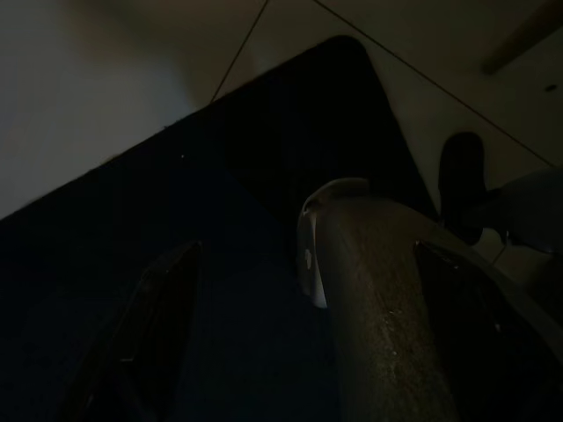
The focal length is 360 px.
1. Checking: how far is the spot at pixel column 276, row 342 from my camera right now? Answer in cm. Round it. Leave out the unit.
63
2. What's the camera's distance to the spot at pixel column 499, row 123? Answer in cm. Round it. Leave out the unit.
58
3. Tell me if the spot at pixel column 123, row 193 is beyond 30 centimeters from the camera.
Yes
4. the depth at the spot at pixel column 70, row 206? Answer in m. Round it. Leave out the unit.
0.58
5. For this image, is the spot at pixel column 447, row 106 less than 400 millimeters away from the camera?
No
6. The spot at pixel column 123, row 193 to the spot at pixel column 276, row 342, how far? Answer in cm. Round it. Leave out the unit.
36
